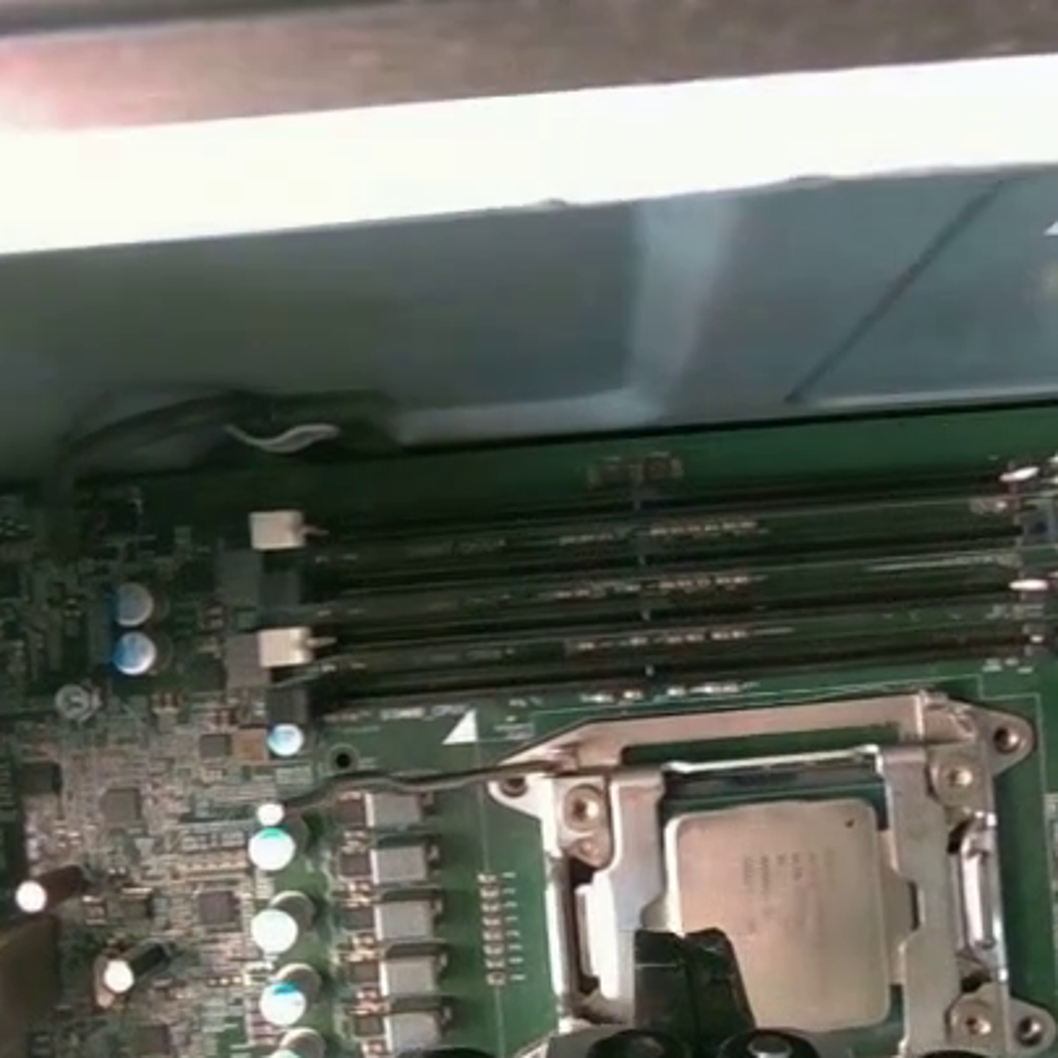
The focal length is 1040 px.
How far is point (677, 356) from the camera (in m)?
0.149
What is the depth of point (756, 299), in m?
0.116
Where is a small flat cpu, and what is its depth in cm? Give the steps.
Location: (792, 894)
Endpoints: (673, 926), (884, 909)
Span in the image = √((884 − 673)² + (926 − 909)²) = 212 px
Physical span ≈ 3.9 cm
Depth = focal length × physical span / span in the image = 1040 × 3.9 / 212 = 19.1 cm
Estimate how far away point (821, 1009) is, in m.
0.187
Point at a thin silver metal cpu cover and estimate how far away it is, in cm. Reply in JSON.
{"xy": [962, 832], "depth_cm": 19.1}
